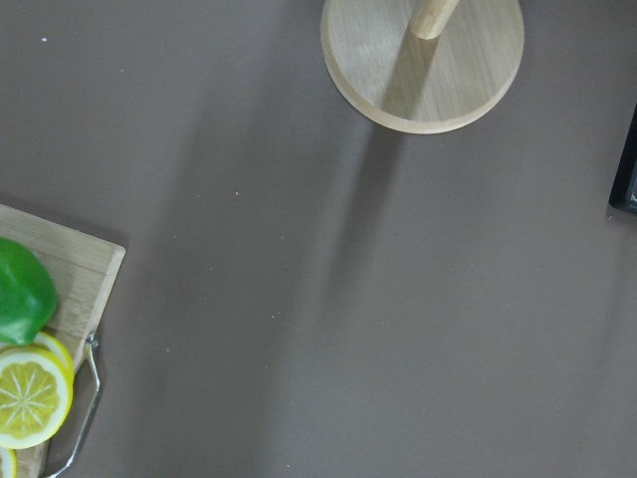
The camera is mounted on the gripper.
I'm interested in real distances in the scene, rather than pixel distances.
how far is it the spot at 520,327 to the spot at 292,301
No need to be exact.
It's about 0.16 meters.
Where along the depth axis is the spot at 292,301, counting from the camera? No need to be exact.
It's roughly 0.32 meters from the lens.
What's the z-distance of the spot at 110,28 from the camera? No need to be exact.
Around 0.33 meters.
